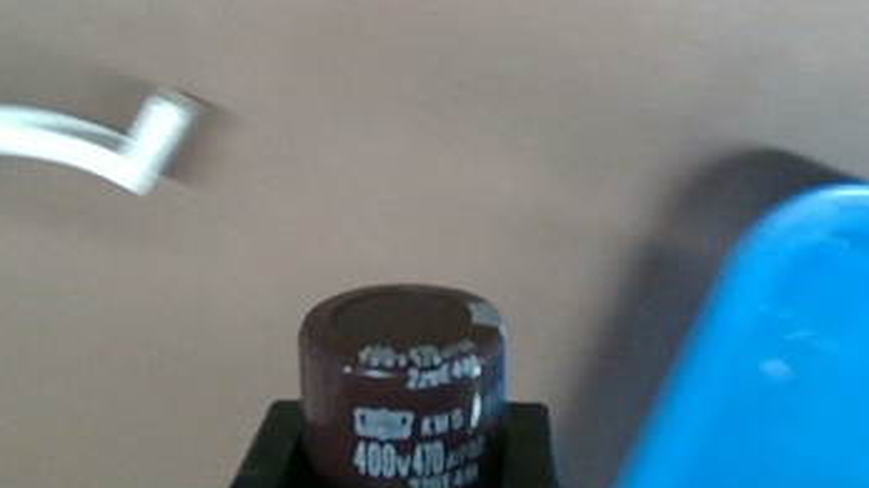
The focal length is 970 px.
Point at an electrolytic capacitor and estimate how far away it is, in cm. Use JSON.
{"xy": [399, 446], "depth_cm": 12.9}
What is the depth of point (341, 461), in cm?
13.2
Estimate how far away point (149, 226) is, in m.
0.28
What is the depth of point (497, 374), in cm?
13.9
